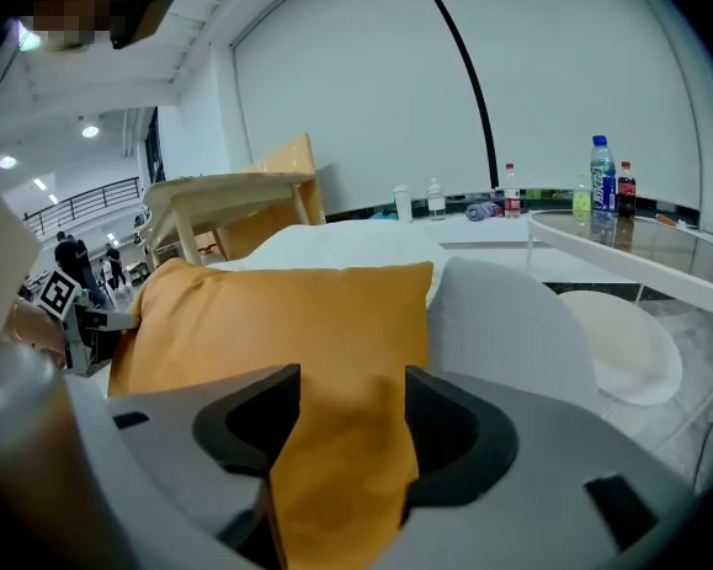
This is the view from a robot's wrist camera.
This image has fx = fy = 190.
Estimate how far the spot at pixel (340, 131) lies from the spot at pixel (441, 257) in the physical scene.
About 1.157 m.

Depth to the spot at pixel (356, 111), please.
It's about 0.850 m away.

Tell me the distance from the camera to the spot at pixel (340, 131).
It's roughly 0.948 m from the lens.

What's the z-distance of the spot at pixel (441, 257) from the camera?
I'd estimate 0.284 m.

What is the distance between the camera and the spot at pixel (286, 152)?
It's 0.922 m away.

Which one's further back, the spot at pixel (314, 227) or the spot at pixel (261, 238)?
That would be the spot at pixel (261, 238).

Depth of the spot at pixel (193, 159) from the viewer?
Depth: 1.426 m.

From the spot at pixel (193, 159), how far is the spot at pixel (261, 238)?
Around 1.557 m.

